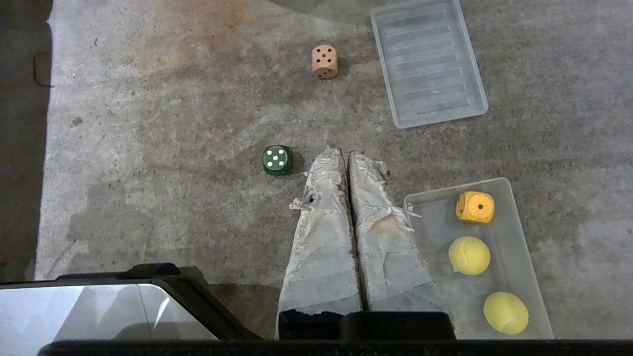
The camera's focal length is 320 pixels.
**Question:** A horizontal line sweeps down the photo from the top edge. Which of the dark green die seen at column 278, row 154 or the ball seen at column 469, row 252 does it touch first?
**Answer:** the dark green die

**Question:** After a left-right flip of the image, is the dark green die seen at column 278, row 154 to the left or right of the yellow die seen at column 475, row 201?
**Answer:** right

**Question:** If a line-scan sensor read this frame column by column starting from the left edge, which would it capture first, the dark green die seen at column 278, row 154 or the yellow die seen at column 475, row 201?
**Answer:** the dark green die

